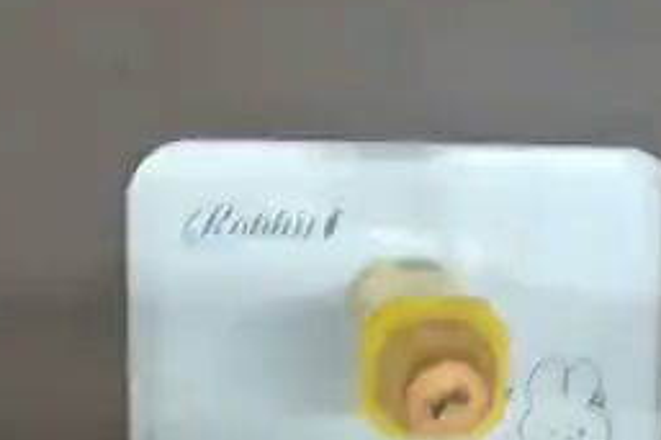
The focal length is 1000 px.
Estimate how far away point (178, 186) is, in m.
0.56
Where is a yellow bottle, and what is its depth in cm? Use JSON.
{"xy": [433, 346], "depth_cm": 37.3}
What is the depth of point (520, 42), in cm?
55.2
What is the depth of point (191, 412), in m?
0.57
